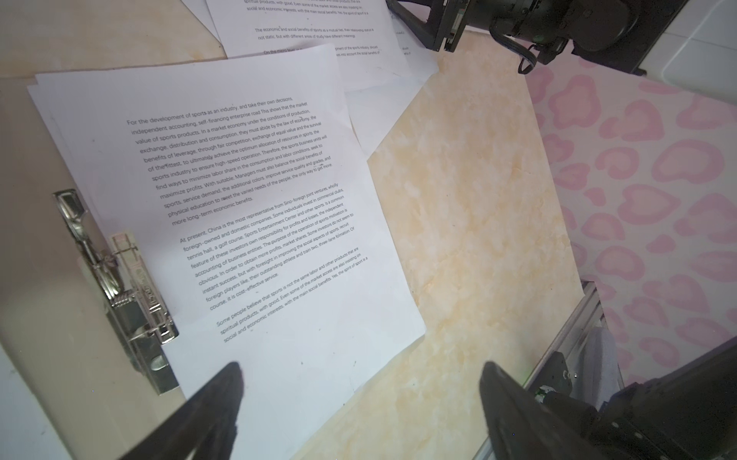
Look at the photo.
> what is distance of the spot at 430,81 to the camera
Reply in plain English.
35.3 cm, roughly.
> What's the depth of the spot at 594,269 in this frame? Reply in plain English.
About 55.5 cm from the camera.
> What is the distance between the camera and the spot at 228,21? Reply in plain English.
About 22.5 cm.
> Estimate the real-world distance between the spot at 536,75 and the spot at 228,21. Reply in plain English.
Straight line: 57.5 cm.
